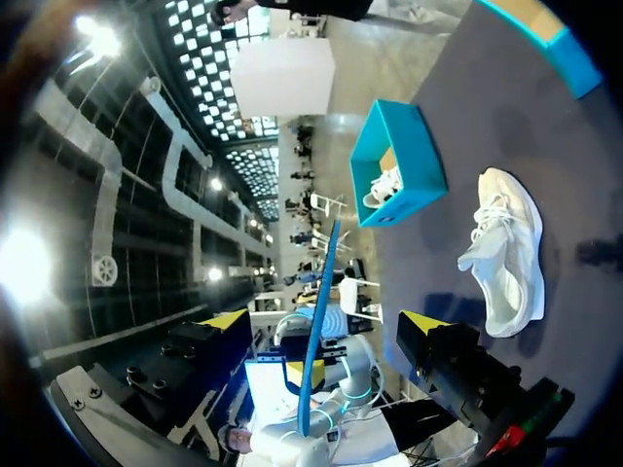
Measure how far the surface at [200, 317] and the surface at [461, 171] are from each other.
~7.53 meters
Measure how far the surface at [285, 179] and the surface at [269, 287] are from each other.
~4.12 meters
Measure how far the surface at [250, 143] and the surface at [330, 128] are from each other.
~3.47 meters
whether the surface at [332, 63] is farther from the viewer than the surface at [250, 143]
No.
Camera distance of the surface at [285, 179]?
The surface at [285, 179] sits about 7.27 meters away.
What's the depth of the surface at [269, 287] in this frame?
Looks like 7.47 meters.
